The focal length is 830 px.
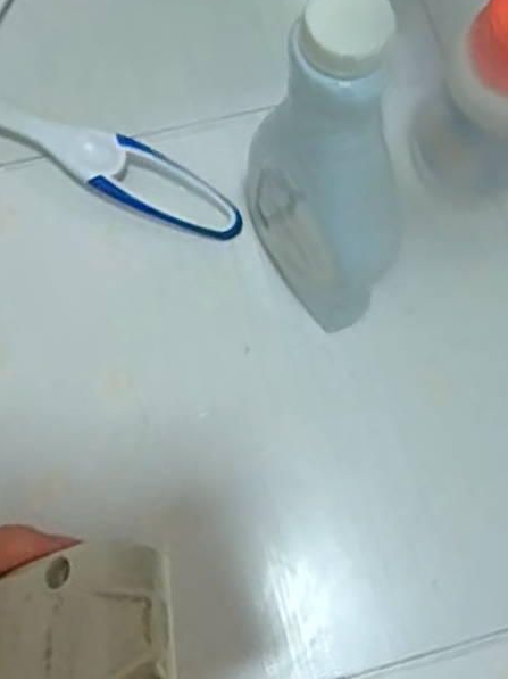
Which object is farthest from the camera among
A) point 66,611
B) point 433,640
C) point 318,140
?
point 433,640

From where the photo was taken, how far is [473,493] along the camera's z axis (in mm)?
434

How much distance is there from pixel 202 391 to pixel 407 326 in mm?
115

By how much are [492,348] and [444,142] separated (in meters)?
0.114

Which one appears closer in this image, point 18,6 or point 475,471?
point 475,471

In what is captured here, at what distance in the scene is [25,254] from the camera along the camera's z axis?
45.7 centimetres

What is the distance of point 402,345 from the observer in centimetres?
44.7

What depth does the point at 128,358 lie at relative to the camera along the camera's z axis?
43.7 cm

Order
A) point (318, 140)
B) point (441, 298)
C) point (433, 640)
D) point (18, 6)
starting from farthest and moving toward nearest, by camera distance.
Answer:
point (18, 6) > point (441, 298) > point (433, 640) > point (318, 140)

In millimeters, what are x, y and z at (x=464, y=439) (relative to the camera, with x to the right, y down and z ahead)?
(110, 52, 441)

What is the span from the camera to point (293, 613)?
0.409m

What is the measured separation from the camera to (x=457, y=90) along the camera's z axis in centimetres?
38.2

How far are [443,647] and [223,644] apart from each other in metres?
0.105

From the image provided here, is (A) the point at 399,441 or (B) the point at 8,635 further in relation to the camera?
(A) the point at 399,441

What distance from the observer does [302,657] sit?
0.403m

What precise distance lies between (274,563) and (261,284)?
143mm

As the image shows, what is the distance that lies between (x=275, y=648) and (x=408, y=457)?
114mm

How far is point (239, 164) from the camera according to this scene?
1.584ft

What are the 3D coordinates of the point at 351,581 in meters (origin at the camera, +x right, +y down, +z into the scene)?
(0.048, 0.117, 0.416)

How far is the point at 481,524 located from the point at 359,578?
2.69 inches

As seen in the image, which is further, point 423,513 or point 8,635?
point 423,513

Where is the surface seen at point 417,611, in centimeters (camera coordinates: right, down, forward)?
(7.9, 13.0, 41.2)

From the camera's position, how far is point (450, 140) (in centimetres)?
44.6
